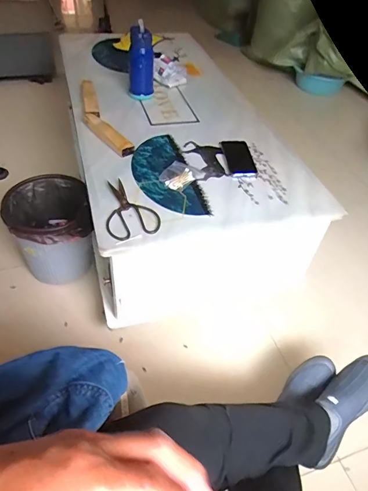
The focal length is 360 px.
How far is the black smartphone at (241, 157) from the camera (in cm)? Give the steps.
Opposite edges: (233, 140), (244, 177)
Physical size across the view: about 10.5 cm
Size in pixels = sqrt((244 - 233)^2 + (177 - 140)^2) = 39 px
Depth = focal length * physical size / size in pixels = 360 * 10.5 / 39 = 96.9 cm
